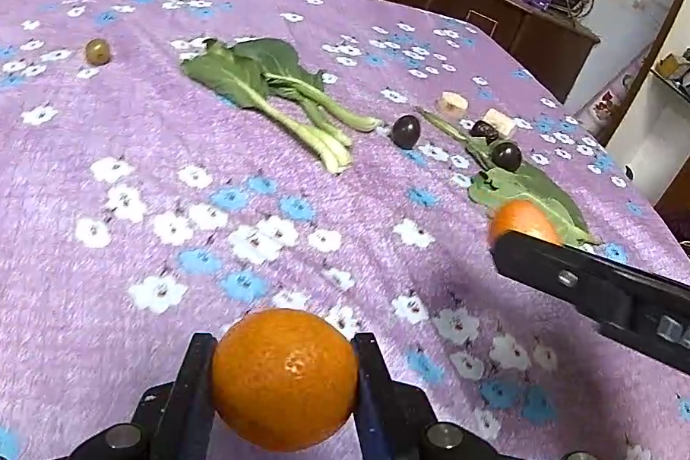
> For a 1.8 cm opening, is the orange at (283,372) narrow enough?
No
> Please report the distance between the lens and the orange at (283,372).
4 in
